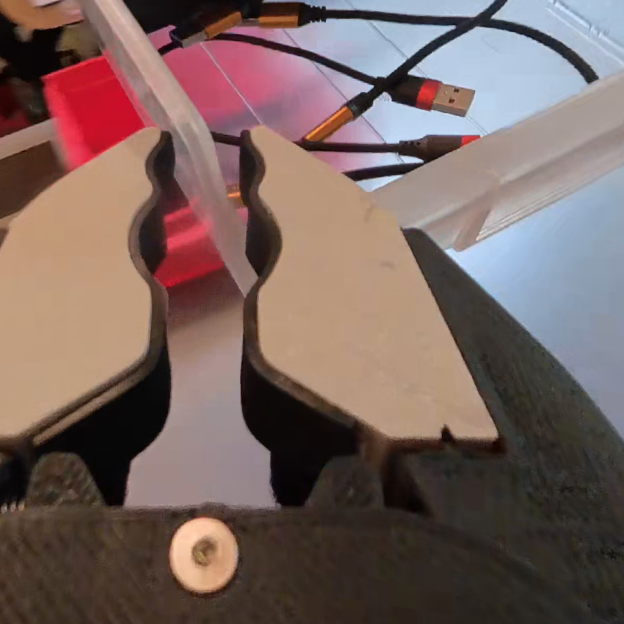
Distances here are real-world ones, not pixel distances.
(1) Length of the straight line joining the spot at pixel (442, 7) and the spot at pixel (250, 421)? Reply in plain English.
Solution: As the crow flies, the spot at pixel (442, 7) to the spot at pixel (250, 421) is 23 centimeters.
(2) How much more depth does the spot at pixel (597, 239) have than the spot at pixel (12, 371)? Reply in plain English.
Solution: The depth of the spot at pixel (597, 239) exceeds that of the spot at pixel (12, 371) by 37 centimeters.
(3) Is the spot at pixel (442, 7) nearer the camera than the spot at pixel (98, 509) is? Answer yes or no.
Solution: No
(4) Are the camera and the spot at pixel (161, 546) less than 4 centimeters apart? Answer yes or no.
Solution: No
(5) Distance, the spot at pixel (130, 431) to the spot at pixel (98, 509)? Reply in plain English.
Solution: As the crow flies, the spot at pixel (130, 431) to the spot at pixel (98, 509) is 2 centimeters.
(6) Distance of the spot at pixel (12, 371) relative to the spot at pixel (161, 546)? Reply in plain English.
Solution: Measured point to point, the spot at pixel (161, 546) and the spot at pixel (12, 371) are 3 centimeters apart.
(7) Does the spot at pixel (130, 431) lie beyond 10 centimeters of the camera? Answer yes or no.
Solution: No
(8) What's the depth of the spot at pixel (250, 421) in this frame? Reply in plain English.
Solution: From the viewpoint of this photo, the spot at pixel (250, 421) is 8 centimeters away.
